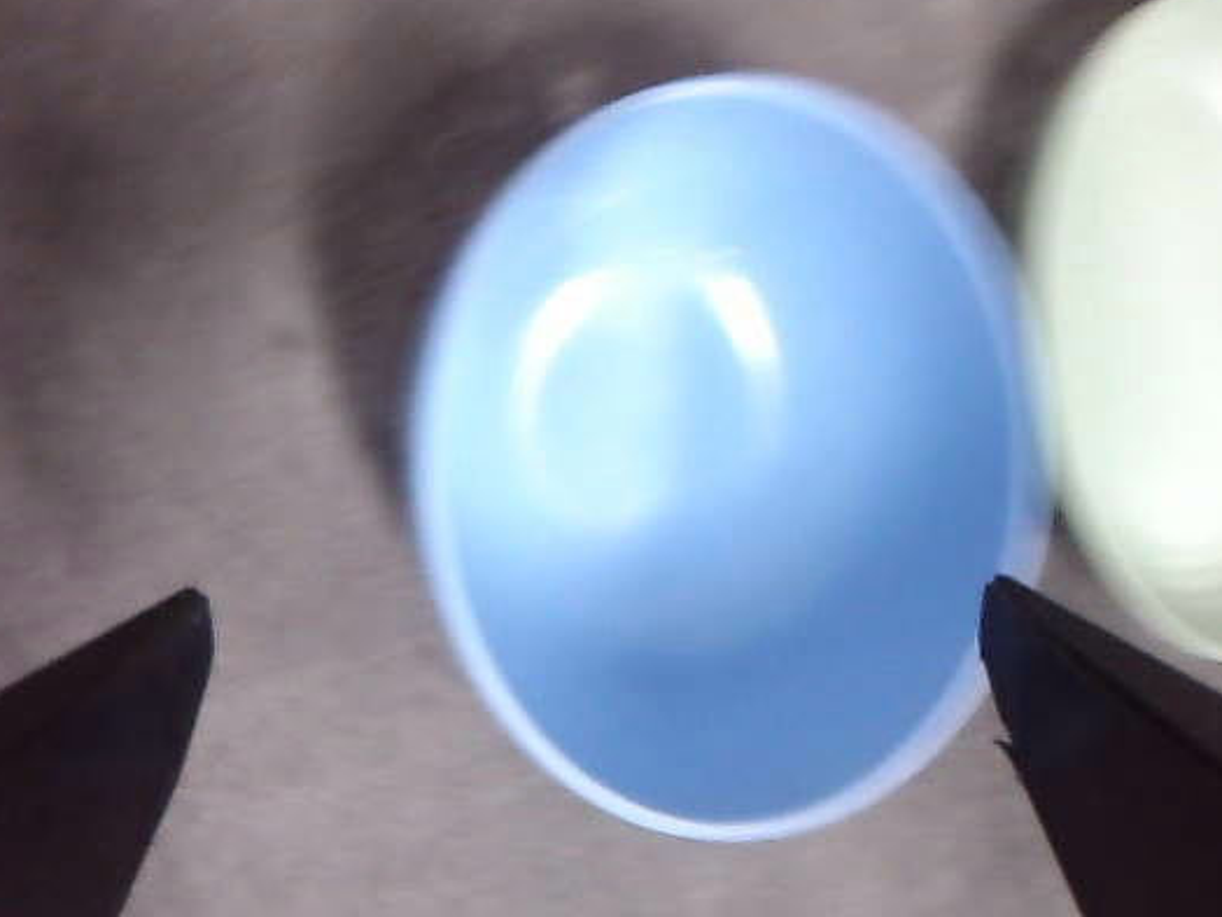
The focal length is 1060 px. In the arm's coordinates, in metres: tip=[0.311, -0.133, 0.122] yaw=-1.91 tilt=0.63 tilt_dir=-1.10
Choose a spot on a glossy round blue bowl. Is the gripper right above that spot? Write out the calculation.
Glossy round blue bowl: pixel (712, 463)
Spot straight below the gripper: (378, 540)
Offset right in the image: about 0.075 m
Offset up in the image: about 0.015 m
Image right, in the arm's axes = (cos(yaw), sin(yaw)) = (cos(-1.91), sin(-1.91)) = (-0.333, -0.943)
Image up, in the arm's axes = (-sin(yaw), cos(yaw)) = (0.943, -0.333)
Move = offset right * image right + offset up * image up = 0.075 * (-0.333, -0.943) + 0.015 * (0.943, -0.333) = (-0.011, -0.076) m
Target = tip + move = (0.311, -0.133) + (-0.011, -0.076) = (0.300, -0.209) m
Distance to move = sqrt((-0.011)^2 + (-0.076)^2) = 0.077 m
Lined up (within 0.02 m)? 0.077 >= 0.02, so no
